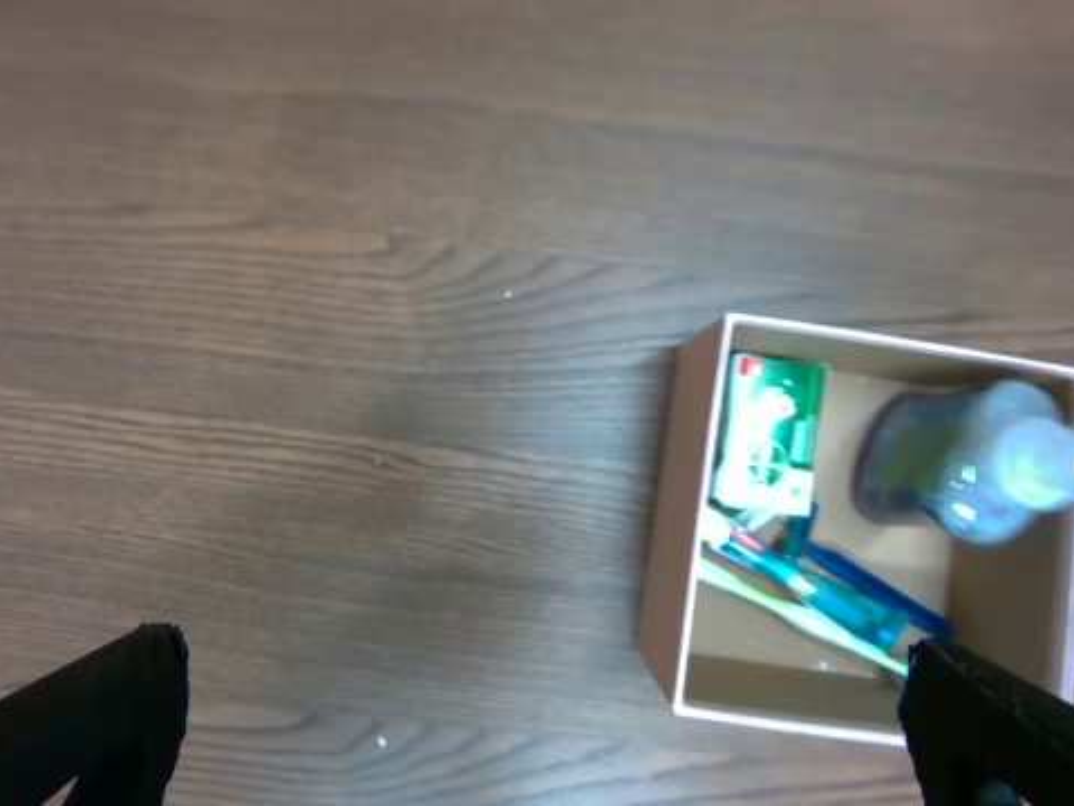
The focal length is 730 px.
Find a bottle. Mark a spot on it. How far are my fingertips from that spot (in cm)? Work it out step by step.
Where the fingertips would meet: pixel (547, 663), depth ≈ 9.5 cm
Bottle: pixel (976, 460), depth ≈ 33.2 cm
Forward = object depth - fingertip depth = 33.2 - 9.5 = 23.7 cm
Right of the fingertips ≈ 19.5 cm
Down from the fingertips ≈ -0.9 cm
Straight-line distance = √(forward² + right² + down²) = √(23.7² + 19.5² + (-0.9)²) = 30.7 cm
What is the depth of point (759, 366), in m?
0.413
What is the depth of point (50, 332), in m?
0.424
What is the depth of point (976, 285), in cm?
45.2
